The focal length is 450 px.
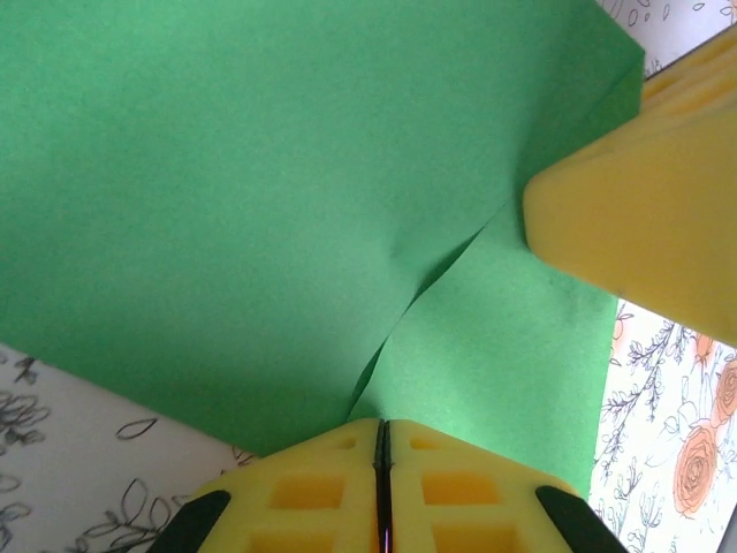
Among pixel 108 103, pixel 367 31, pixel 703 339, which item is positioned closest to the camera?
pixel 108 103

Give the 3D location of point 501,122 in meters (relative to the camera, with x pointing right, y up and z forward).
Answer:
(0.030, 0.036, 0.104)

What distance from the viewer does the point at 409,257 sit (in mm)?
92

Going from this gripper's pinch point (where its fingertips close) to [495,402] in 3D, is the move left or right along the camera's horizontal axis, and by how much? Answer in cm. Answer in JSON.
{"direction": "right", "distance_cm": 2.8}

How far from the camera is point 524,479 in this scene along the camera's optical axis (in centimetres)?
6.5

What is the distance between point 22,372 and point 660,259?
0.304ft

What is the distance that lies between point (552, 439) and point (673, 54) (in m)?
0.135

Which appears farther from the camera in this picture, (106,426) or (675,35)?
(675,35)

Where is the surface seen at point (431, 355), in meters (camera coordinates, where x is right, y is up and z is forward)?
(0.013, -0.017, 0.097)

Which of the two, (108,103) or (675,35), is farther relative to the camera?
(675,35)

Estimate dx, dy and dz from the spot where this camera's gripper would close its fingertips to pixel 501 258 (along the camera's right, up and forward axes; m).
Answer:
(0.029, 0.039, 0.012)

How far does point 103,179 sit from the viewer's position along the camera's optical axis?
63mm

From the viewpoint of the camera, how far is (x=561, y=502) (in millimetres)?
59

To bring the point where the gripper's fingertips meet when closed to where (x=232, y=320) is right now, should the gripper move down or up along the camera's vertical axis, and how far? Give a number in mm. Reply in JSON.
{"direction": "up", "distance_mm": 27}

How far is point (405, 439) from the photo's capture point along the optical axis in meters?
0.080

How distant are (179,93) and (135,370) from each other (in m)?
0.043

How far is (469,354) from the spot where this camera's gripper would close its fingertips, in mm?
28

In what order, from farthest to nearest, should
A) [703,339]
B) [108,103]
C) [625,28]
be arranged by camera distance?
[703,339] > [625,28] > [108,103]

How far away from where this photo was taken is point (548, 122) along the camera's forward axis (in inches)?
4.51

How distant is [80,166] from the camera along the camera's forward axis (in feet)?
0.203

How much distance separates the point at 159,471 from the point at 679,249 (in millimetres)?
86

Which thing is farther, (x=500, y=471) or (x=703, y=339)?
(x=703, y=339)

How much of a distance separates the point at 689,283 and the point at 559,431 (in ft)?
0.245

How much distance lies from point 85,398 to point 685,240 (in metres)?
0.088

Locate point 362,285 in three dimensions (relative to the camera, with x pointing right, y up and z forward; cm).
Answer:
(-0.2, -0.2, 8.7)

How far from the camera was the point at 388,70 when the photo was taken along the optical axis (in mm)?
87

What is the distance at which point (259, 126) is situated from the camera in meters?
0.075
